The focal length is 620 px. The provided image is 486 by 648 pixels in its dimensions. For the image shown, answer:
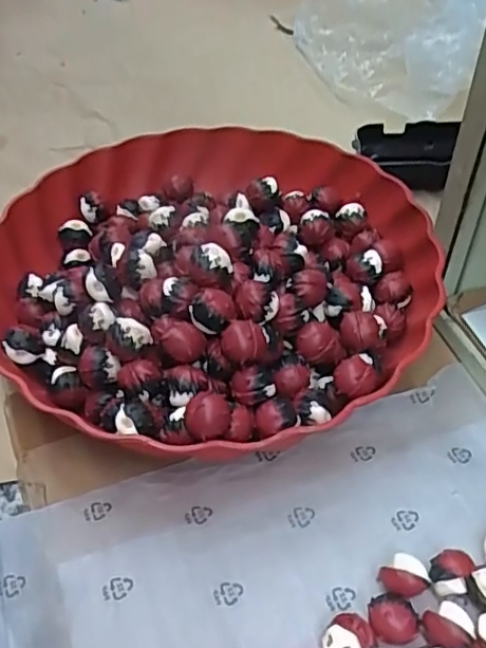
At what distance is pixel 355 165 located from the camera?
386mm

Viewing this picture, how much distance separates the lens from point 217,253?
0.281 metres

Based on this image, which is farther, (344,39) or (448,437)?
(344,39)

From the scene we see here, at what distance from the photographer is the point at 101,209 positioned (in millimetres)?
393

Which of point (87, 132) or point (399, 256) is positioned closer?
point (399, 256)

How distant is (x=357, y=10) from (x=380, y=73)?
2.96 inches

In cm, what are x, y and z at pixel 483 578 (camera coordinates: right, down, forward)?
(9.6, 10.2, 24.2)

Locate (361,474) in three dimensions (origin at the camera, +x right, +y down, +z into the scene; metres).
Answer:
(0.057, 0.072, 0.294)

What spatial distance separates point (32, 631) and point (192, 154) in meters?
0.291

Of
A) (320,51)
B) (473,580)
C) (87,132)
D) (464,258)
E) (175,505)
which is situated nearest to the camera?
(473,580)

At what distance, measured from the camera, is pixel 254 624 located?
0.248 m

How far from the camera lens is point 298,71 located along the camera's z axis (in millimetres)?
606

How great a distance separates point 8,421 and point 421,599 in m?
0.218

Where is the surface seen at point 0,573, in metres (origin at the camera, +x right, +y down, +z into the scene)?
(-0.104, 0.107, 0.265)

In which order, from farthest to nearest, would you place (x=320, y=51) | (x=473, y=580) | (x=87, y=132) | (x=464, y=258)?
1. (x=320, y=51)
2. (x=87, y=132)
3. (x=464, y=258)
4. (x=473, y=580)

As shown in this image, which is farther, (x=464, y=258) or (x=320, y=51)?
(x=320, y=51)

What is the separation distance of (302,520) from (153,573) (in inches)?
2.72

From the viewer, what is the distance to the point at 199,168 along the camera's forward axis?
0.419m

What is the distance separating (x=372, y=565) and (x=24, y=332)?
195 millimetres

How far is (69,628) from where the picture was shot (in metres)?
0.248

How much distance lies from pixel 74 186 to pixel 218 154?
9.5cm

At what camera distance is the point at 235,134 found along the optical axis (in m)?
0.417

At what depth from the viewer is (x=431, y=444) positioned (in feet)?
0.990
